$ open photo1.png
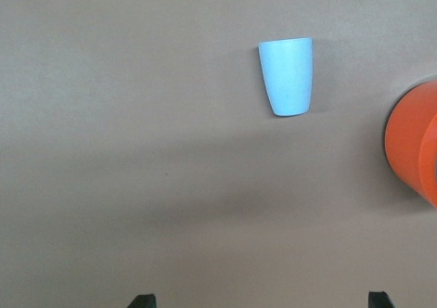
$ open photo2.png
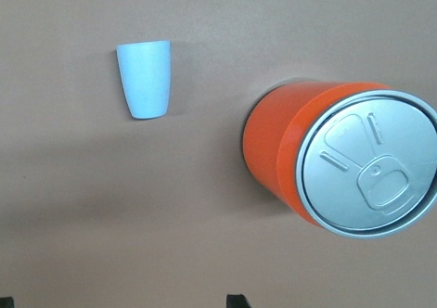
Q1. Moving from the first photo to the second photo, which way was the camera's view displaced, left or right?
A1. right

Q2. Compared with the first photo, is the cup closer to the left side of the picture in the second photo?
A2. yes

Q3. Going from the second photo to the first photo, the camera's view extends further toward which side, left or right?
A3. left

